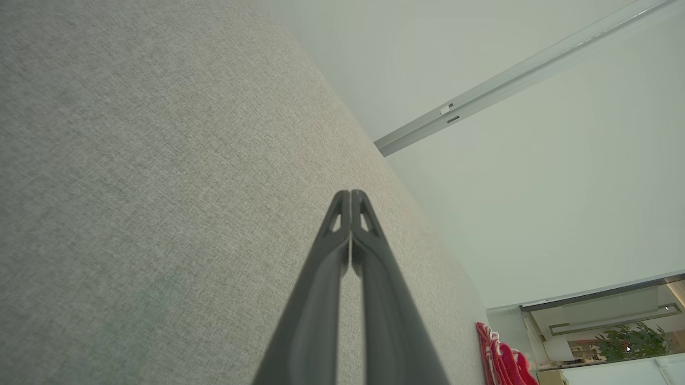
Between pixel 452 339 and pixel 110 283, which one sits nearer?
pixel 110 283

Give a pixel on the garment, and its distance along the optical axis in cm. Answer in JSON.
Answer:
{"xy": [501, 358], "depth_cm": 42.7}

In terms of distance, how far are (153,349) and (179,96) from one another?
151 mm

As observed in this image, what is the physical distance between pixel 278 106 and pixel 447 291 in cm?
42.0

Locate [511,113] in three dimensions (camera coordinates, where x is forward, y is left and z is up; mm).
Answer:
(598, -390, 165)

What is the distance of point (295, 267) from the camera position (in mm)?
202

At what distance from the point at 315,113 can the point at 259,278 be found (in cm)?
21.3

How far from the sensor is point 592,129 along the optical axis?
0.575 meters

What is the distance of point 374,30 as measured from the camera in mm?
540

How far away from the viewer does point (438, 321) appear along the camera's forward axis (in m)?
0.377

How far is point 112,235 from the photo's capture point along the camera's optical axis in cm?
12.2

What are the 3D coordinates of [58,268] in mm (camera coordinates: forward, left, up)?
(103, 120, -35)

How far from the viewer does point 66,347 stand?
9.7cm

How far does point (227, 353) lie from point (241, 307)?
25mm

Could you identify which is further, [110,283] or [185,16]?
[185,16]

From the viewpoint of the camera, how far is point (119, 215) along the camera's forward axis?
12.6cm

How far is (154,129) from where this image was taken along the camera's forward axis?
6.09 inches

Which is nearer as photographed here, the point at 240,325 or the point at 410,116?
the point at 240,325
